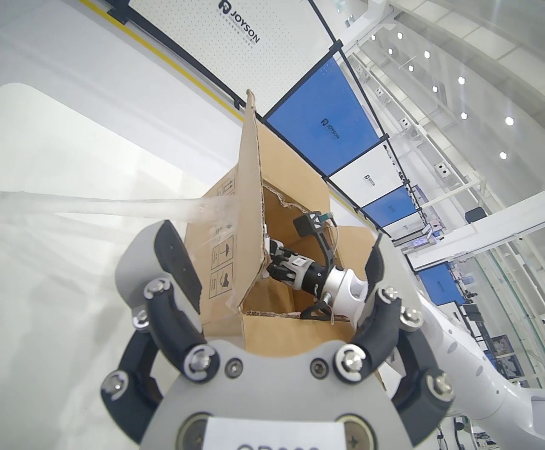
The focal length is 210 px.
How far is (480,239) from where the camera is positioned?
4489 mm

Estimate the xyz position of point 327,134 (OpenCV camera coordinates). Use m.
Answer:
(0.646, -1.193, 2.640)

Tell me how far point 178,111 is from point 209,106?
1.390 ft

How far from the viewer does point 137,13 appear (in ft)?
4.774

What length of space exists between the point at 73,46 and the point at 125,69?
29.0 cm

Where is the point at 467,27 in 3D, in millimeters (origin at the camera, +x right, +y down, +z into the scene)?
(4431, -4638, 4026)

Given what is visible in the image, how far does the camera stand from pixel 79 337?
222 millimetres

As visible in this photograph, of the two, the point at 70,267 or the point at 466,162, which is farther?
the point at 466,162

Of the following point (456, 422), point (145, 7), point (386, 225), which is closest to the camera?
point (145, 7)

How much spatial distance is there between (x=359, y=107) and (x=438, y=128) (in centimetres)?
503.5

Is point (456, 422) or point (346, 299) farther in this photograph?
point (456, 422)

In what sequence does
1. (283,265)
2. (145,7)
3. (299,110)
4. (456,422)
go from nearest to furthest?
(283,265) → (145,7) → (299,110) → (456,422)

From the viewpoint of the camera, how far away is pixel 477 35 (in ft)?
12.796

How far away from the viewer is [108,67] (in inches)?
46.90

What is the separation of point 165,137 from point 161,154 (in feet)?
0.566

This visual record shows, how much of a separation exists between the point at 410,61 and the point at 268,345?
7.997 meters

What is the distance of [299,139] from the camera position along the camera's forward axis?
2672 millimetres

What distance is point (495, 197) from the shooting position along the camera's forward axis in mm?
4804

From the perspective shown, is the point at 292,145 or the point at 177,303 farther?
the point at 292,145

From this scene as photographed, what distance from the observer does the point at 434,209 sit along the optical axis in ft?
17.934

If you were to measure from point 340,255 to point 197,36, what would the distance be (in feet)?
7.268

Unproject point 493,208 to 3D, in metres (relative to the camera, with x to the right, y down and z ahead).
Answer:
(5.493, -0.442, 4.822)

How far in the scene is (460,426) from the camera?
9.299 feet
